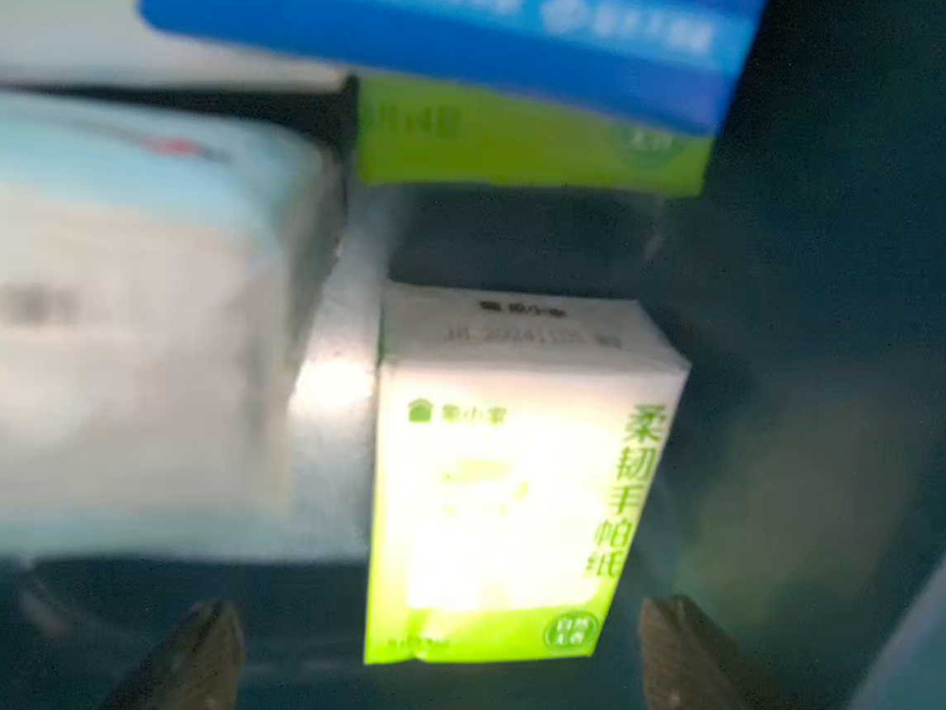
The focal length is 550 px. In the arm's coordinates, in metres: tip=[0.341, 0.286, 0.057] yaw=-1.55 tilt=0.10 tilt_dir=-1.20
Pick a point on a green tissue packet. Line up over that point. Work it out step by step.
Green tissue packet: pixel (437, 131)
Spot straight below the gripper: (426, 584)
Gap right in the image ≈ 0.002 m
Gap up in the image ≈ 0.078 m
Image right, in the arm's axes = (cos(yaw), sin(yaw)) = (cos(-1.55), sin(-1.55)) = (0.021, -1.000)
Image up, in the arm's axes = (-sin(yaw), cos(yaw)) = (1.000, 0.021)
Move = gap right × image right + gap up × image up = 0.002 × (0.021, -1.000) + 0.078 × (1.000, 0.021) = (0.078, 0.000) m
Goal = tip + move = (0.341, 0.286) + (0.078, 0.000) = (0.419, 0.286) m
Distance to move = √(0.078² + 0.000²) = 0.078 m
Lined up already (within 0.02 m)? 0.078 ≥ 0.02, so no
